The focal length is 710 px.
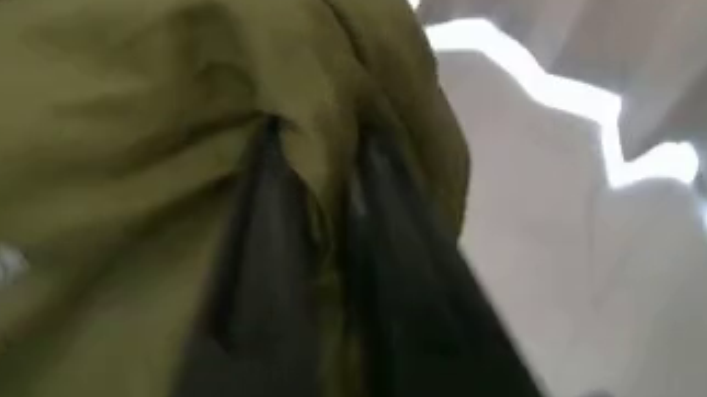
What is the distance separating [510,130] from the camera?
1.203 metres

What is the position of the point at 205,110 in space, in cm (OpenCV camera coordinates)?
(-3.0, -1.8, 14.2)

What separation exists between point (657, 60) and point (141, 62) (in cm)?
111.3

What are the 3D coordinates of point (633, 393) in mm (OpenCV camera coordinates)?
(360, 254, 1000)

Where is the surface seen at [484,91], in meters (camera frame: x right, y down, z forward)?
(0.216, -0.183, 1.236)

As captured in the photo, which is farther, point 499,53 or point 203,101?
point 499,53

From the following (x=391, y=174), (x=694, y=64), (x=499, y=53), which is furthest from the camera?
(x=499, y=53)

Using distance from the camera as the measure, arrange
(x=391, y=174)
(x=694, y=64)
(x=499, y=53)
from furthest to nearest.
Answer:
(x=499, y=53) > (x=694, y=64) > (x=391, y=174)

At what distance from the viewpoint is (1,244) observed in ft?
0.462

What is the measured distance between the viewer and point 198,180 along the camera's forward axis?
14.1 centimetres

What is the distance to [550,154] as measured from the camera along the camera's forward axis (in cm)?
119.2

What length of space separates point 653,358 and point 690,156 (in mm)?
347

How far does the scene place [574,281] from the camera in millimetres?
1075

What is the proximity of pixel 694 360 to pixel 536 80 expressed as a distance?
50.2cm

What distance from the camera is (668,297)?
1.091 metres

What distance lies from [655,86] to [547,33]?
0.615 feet

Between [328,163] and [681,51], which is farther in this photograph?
[681,51]

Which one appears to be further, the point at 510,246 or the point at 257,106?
the point at 510,246

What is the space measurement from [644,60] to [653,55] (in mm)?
25

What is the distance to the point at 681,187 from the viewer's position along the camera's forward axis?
1202 millimetres

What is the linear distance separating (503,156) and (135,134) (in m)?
1.071

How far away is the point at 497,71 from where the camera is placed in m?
1.266

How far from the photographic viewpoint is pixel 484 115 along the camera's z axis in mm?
1209
